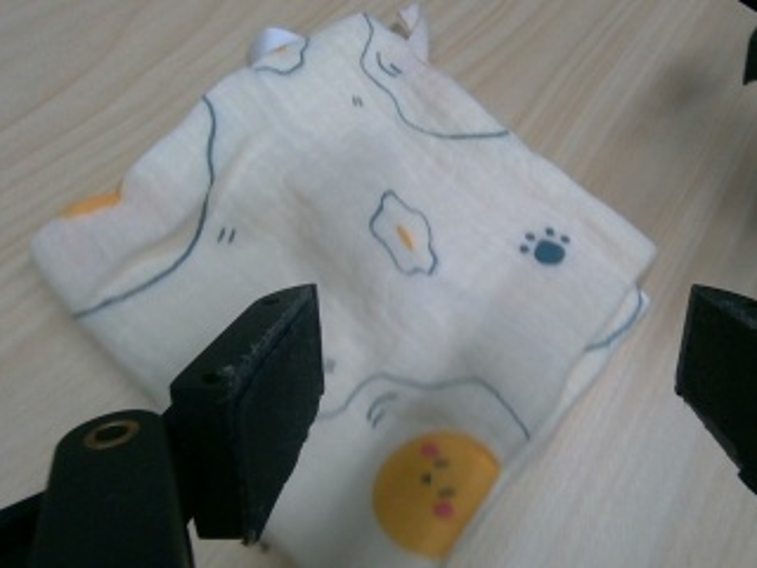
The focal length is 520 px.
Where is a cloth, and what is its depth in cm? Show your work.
Position in the image: (339, 178)
Endpoints: (205, 97), (522, 464)
Size in pixels = sqrt((522 - 205)^2 + (464 - 97)^2) = 485 px
Physical size ≈ 15.0 cm
Distance from the camera = focal length * physical size / size in pixels = 520 * 15.0 / 485 = 16.1 cm
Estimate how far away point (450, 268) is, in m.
0.169
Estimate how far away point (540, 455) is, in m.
0.161
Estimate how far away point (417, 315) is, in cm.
15.6
